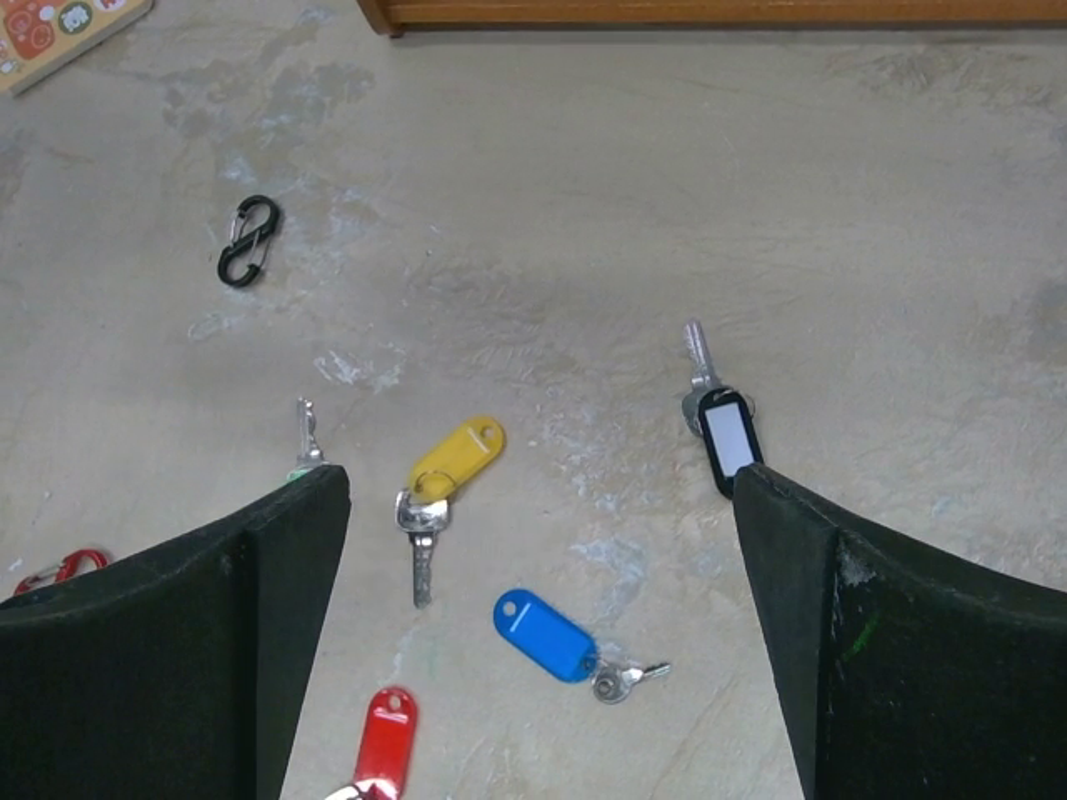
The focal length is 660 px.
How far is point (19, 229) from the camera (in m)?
0.369
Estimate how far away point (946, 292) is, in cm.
28.2
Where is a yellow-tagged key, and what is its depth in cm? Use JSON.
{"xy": [447, 475], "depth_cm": 29.0}
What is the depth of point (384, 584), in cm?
29.3
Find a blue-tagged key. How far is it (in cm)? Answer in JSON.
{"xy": [547, 635], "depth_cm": 27.4}
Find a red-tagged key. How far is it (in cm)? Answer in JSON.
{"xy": [384, 734], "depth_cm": 27.7}
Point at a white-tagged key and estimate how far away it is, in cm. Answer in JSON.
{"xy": [722, 430], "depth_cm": 27.7}
